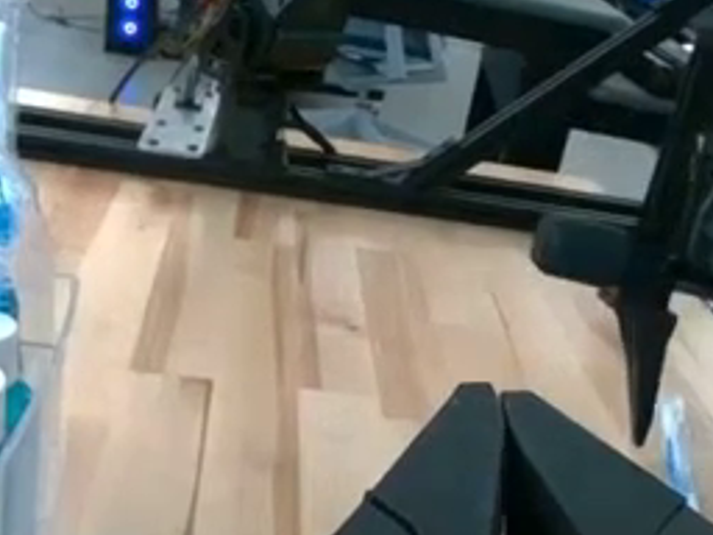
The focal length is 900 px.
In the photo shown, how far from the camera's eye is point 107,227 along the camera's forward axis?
615 millimetres

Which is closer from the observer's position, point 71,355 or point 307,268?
point 71,355

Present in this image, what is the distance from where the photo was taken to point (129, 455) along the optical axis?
1.321ft

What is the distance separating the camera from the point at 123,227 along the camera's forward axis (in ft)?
2.031

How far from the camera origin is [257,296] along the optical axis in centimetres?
55.9

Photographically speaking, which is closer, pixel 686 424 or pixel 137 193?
pixel 686 424

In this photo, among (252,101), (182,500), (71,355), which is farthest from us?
(252,101)

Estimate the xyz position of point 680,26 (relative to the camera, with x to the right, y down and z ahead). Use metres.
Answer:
(0.248, -0.184, 0.672)

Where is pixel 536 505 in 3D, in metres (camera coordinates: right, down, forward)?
(0.017, 0.022, 0.082)

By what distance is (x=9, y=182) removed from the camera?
24.9 centimetres

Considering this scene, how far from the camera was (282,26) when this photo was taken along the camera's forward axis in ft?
2.144

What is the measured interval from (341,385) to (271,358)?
4.4 centimetres

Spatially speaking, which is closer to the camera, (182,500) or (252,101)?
(182,500)

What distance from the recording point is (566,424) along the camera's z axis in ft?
0.304

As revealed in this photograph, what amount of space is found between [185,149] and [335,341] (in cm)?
26.2

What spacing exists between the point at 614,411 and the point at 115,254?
0.319 m

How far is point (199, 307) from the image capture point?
1.756 feet

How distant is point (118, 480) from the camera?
1.272 ft

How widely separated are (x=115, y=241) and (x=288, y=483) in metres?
0.258

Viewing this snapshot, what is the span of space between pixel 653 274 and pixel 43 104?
56.3 centimetres

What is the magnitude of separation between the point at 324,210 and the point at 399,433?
0.961 feet

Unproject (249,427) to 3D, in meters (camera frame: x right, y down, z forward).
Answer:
(-0.050, 0.077, 0.437)

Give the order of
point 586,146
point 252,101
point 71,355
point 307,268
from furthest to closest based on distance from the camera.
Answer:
point 586,146, point 252,101, point 307,268, point 71,355
